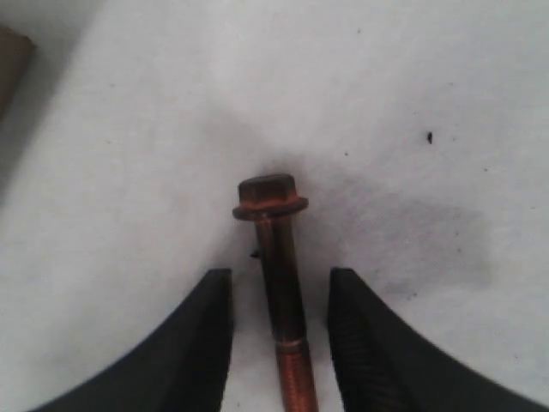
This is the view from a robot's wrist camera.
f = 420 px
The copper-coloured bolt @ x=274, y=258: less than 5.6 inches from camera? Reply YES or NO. YES
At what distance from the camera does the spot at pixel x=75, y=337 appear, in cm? approximately 12.0 centimeters
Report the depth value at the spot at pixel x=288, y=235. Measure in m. approximately 0.111 meters
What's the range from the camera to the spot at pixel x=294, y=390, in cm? approximately 11.4 centimeters
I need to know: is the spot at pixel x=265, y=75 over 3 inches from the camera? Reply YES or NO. YES
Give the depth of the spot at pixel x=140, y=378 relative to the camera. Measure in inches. approximately 2.7 inches
